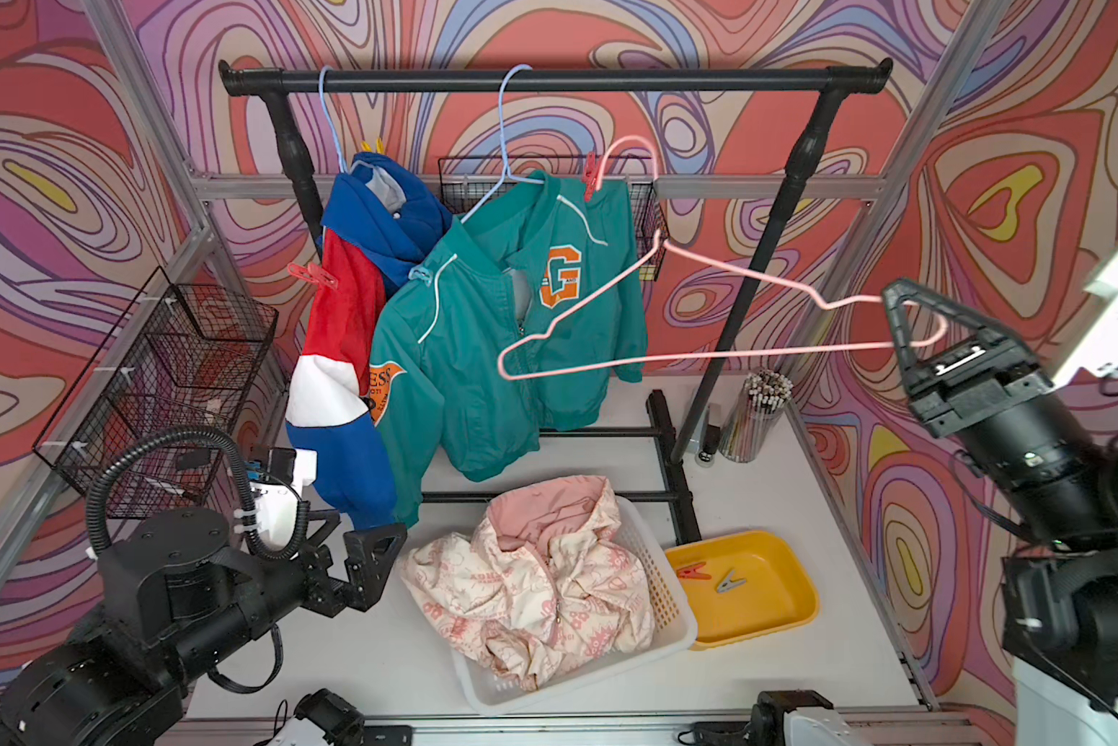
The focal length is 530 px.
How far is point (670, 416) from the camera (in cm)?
112.4
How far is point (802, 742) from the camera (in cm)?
61.6
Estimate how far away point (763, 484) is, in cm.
104.8
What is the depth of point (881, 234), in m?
0.95
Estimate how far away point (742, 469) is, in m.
1.07
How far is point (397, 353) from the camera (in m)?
0.63
